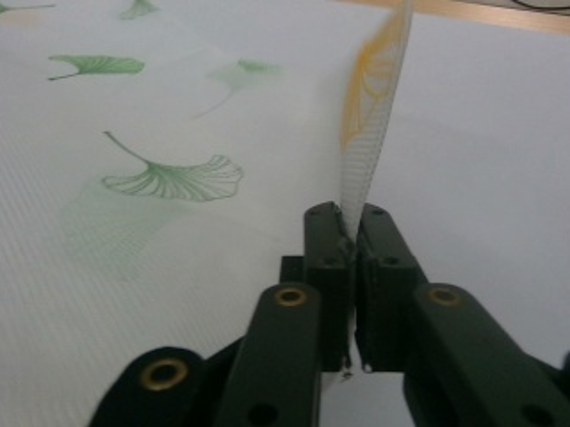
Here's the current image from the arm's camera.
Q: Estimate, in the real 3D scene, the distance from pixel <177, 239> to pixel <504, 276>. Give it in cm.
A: Looks like 13.4 cm.
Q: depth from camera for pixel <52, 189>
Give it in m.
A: 0.191 m or so.
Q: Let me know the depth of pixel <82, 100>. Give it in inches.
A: Depth: 8.9 in.
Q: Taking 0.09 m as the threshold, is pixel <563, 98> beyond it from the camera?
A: Yep.
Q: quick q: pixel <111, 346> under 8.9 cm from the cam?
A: Nope.
